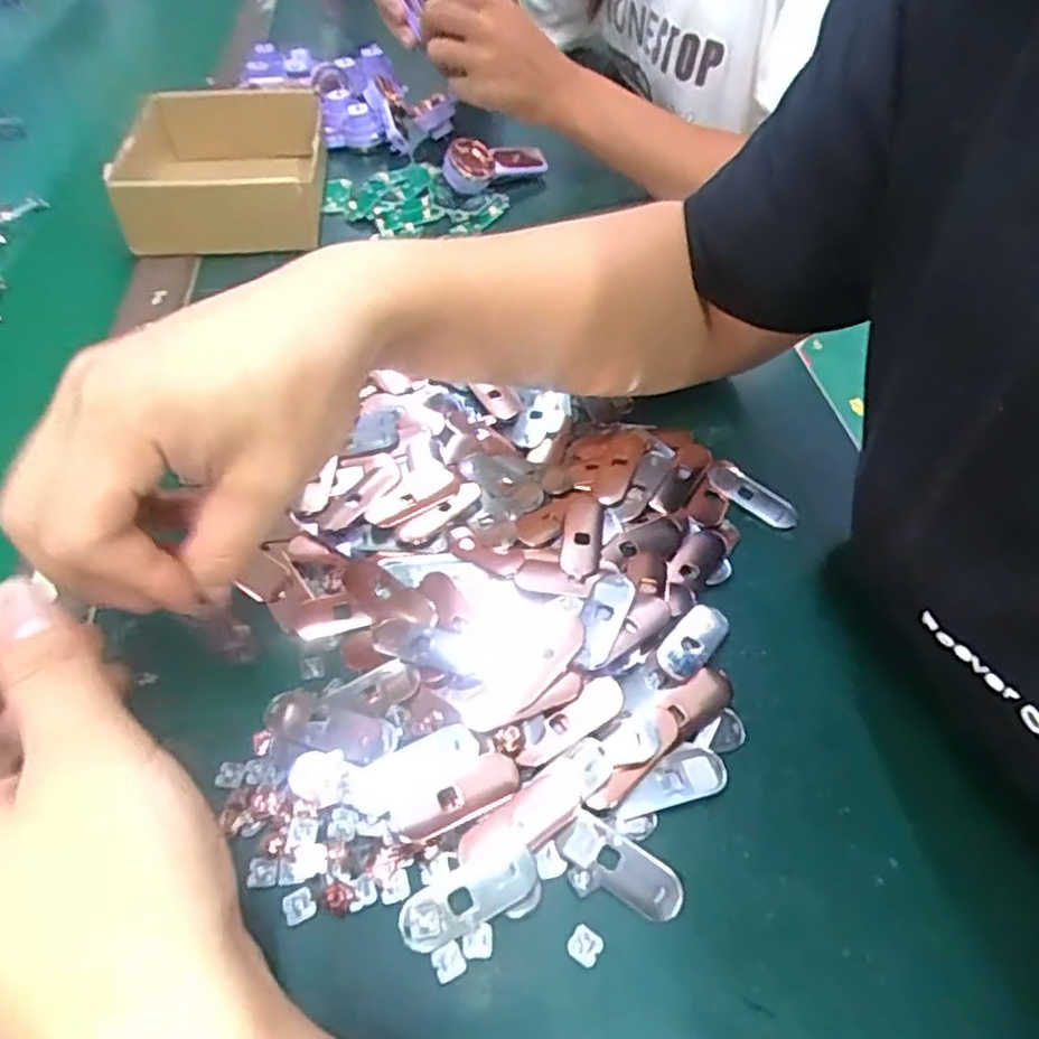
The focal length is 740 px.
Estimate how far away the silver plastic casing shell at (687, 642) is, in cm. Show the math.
Endpoints: (719, 611), (665, 675)
True size ≈ 3.7 cm
Apparent size = √((719 - 665)² + (675 - 611)²) = 84 px
Distance from the camera = focal length × true size / apparent size = 740 × 3.7 / 84 = 32.6 cm
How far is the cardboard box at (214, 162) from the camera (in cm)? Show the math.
Endpoints: (103, 172), (325, 172)
True size ≈ 16.9 cm
Apparent size = 325 - 103 = 222 px
Distance from the camera = focal length × true size / apparent size = 740 × 16.9 / 222 = 56.3 cm
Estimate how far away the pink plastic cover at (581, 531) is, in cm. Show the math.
Endpoints: (587, 493), (577, 580)
True size ≈ 4.2 cm
Apparent size = √((587 - 577)² + (580 - 493)²) = 88 px
Distance from the camera = focal length × true size / apparent size = 740 × 4.2 / 88 = 35.3 cm
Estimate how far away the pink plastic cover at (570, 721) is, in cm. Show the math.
Endpoints: (518, 763), (620, 686)
True size ≈ 5.1 cm
Apparent size = √((620 - 518)² + (763 - 686)²) = 128 px
Distance from the camera = focal length × true size / apparent size = 740 × 5.1 / 128 = 29.5 cm
